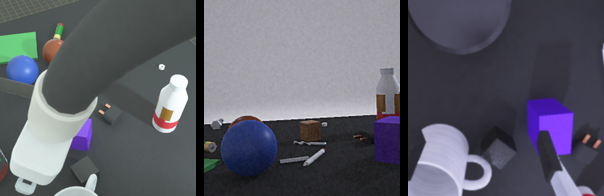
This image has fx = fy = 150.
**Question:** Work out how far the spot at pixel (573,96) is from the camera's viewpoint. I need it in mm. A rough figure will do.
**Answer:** 255 millimetres

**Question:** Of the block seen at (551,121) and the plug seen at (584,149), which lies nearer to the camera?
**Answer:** the block

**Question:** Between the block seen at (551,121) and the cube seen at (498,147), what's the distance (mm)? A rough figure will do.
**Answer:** 82 millimetres

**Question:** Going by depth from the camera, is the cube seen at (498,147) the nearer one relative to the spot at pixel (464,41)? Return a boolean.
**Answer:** false

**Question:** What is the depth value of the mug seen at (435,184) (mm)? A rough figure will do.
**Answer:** 240 millimetres

